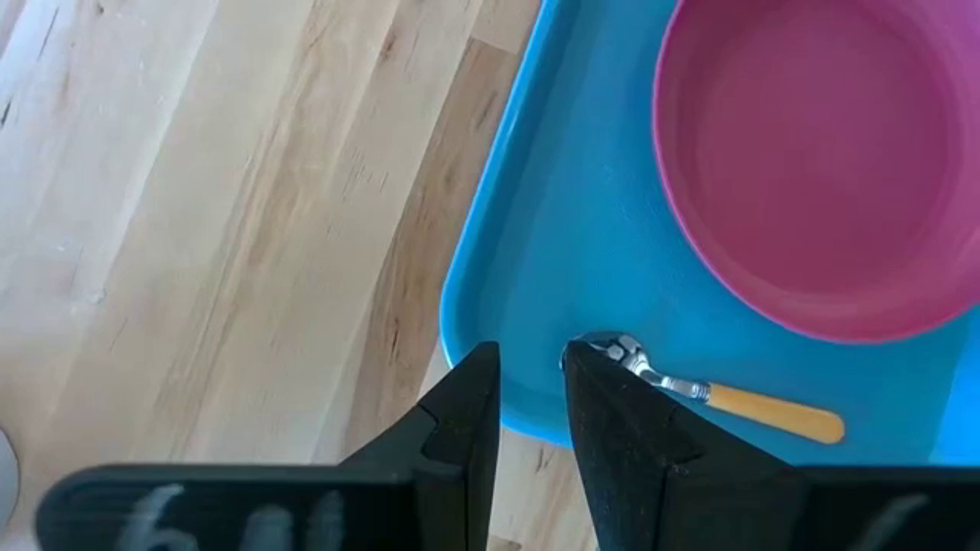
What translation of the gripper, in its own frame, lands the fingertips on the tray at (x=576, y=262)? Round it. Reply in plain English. Measured from the fingertips in gripper coordinates, the tray at (x=576, y=262) lies 0.04 m right, 0.04 m down and 0.18 m forward.
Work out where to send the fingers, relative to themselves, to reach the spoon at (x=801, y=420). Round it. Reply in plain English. That's 0.18 m right, 0.13 m down and 0.16 m forward.
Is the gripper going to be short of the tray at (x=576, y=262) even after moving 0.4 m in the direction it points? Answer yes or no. No
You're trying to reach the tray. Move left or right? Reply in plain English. Going by the photo, right.
